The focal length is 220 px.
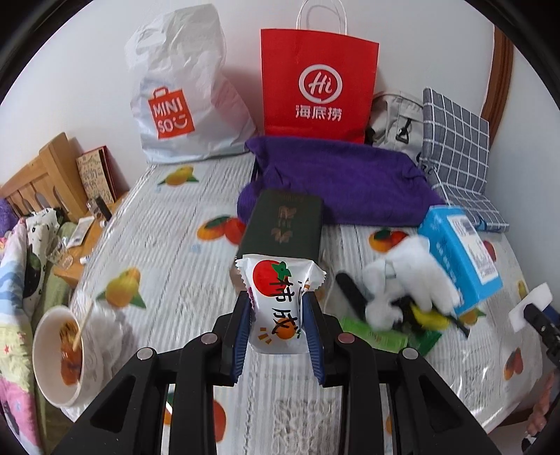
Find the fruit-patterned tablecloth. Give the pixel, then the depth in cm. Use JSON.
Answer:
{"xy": [168, 245], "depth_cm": 27.9}

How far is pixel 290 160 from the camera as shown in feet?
1.318

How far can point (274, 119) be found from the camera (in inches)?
15.83

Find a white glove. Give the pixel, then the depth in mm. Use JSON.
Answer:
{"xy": [410, 280], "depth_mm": 188}

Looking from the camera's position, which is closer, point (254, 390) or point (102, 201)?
point (254, 390)

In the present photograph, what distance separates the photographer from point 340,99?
0.349m

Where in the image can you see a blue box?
[462,252]

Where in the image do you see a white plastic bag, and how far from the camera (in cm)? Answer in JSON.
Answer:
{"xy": [182, 91], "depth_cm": 26.5}

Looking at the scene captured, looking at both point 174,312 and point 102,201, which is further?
point 102,201

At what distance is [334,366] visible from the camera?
6.5 cm

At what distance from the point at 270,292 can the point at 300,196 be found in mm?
161

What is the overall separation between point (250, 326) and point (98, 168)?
30.87 inches

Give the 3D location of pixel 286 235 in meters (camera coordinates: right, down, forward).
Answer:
(0.010, -0.008, 0.211)

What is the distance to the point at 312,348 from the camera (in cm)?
8.2

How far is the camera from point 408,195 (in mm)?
348

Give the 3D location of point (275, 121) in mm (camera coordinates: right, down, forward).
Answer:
(-2, -258, 406)

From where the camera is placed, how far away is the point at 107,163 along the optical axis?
548mm

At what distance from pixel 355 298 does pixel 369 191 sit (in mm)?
203

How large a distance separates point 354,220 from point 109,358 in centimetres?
37.0

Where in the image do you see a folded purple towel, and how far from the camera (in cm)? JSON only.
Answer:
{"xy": [343, 175], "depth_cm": 37.8}

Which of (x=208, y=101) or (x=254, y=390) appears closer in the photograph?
(x=254, y=390)

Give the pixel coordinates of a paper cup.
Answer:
[56, 354]

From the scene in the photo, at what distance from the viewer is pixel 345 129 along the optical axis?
1.311ft
